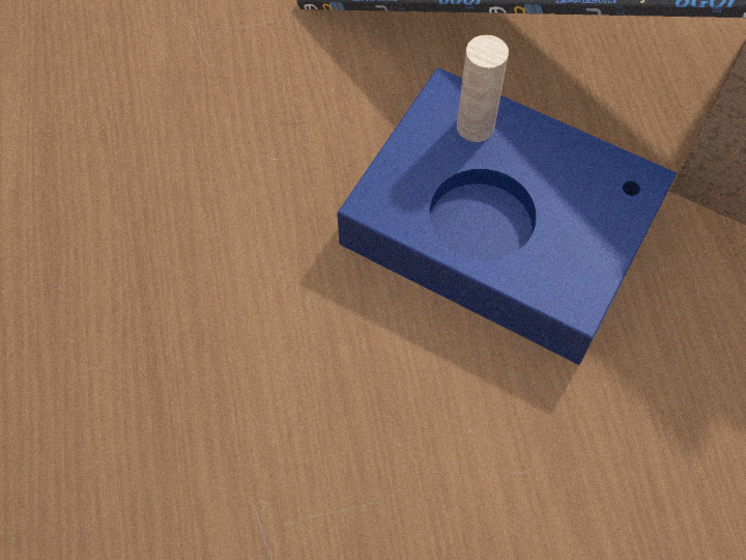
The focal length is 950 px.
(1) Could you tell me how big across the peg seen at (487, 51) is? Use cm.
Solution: 1.4 centimeters
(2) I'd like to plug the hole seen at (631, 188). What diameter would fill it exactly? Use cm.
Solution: 0.6 centimeters
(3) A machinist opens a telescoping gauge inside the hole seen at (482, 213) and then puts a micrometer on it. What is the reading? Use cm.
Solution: 3.7 centimeters
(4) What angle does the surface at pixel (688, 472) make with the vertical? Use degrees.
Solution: 90 degrees
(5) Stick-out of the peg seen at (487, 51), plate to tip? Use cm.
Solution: 4.0 centimeters
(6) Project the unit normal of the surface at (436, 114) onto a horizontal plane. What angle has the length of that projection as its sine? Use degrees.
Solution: 0 degrees
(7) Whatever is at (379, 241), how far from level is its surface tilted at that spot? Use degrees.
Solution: 90 degrees
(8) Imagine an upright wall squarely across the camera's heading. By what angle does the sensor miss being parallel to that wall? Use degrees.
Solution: 63 degrees
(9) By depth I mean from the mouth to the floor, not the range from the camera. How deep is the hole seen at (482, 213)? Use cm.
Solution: 1.0 centimeters
